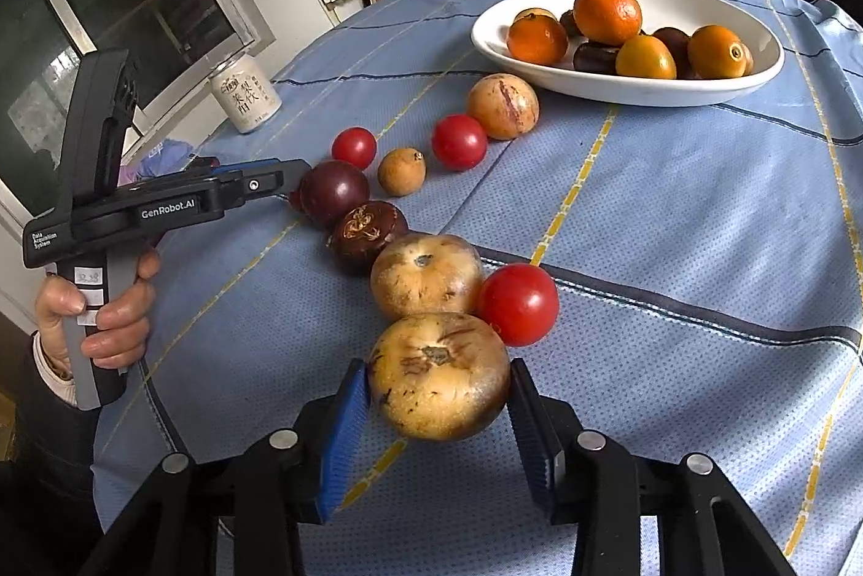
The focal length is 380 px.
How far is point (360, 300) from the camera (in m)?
0.177
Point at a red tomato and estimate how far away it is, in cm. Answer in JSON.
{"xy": [518, 305], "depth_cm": 12.5}
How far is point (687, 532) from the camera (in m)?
0.047
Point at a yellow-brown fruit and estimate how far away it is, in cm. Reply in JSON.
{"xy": [438, 377], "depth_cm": 10.3}
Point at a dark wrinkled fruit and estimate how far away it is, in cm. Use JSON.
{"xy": [368, 229], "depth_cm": 17.8}
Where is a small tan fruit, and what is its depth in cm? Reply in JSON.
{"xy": [402, 171], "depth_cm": 20.3}
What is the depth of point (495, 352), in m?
0.112
